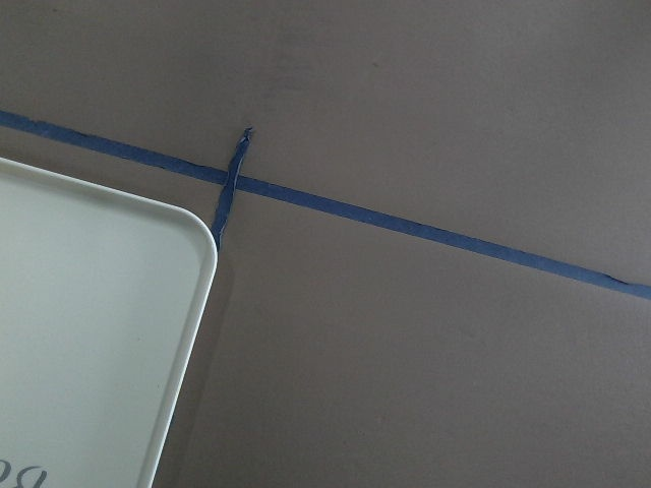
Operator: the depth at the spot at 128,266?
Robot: The spot at 128,266 lies at roughly 311 mm from the camera.
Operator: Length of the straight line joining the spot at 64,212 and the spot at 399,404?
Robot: The Euclidean distance from the spot at 64,212 to the spot at 399,404 measures 259 mm.
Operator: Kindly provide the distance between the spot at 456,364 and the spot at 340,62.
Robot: A straight line from the spot at 456,364 to the spot at 340,62 would be 233 mm long.
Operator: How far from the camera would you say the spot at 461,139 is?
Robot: From the viewpoint of this photo, the spot at 461,139 is 351 mm away.
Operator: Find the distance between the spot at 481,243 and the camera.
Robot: The distance between the lens and the spot at 481,243 is 348 mm.
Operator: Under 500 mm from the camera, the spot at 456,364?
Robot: yes
